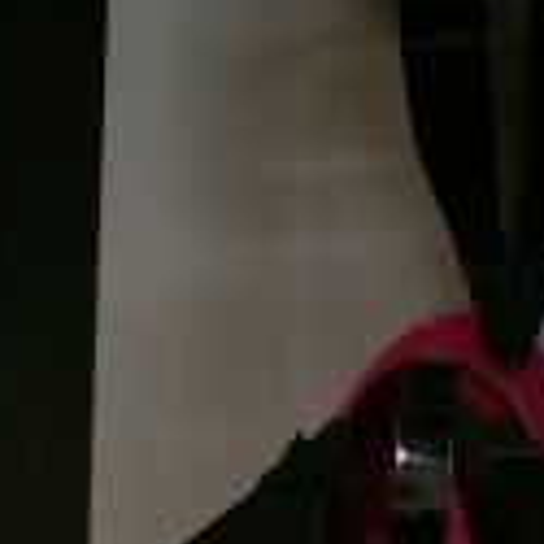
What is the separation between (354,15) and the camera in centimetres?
22.6

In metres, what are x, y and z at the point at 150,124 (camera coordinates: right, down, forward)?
(-0.040, -0.037, 0.243)

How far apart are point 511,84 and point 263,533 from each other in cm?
15.0

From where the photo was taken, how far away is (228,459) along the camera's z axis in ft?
0.693

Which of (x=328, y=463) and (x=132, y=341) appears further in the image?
(x=132, y=341)

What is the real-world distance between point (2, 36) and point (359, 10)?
0.437 feet

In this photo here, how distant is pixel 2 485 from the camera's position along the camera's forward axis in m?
0.236

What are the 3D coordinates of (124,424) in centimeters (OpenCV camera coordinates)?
(-4.7, 3.7, 22.5)

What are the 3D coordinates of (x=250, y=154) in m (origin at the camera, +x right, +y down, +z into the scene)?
(-0.006, -0.028, 0.229)

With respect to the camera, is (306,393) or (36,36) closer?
(306,393)

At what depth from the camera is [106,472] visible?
224 millimetres

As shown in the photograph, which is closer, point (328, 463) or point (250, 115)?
point (328, 463)

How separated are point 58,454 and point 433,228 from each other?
13.4 cm

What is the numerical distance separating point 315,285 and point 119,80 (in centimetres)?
9.1

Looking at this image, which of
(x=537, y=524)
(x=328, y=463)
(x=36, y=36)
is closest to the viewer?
(x=537, y=524)

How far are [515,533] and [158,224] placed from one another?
160mm

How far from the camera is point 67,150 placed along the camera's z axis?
0.252 meters

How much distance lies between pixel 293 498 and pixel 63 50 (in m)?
0.193

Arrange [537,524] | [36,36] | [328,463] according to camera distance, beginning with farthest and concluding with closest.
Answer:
[36,36] > [328,463] > [537,524]

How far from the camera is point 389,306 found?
204 mm

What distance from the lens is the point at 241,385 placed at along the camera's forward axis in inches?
8.45

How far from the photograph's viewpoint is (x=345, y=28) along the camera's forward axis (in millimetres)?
226

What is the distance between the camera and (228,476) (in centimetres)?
21.0
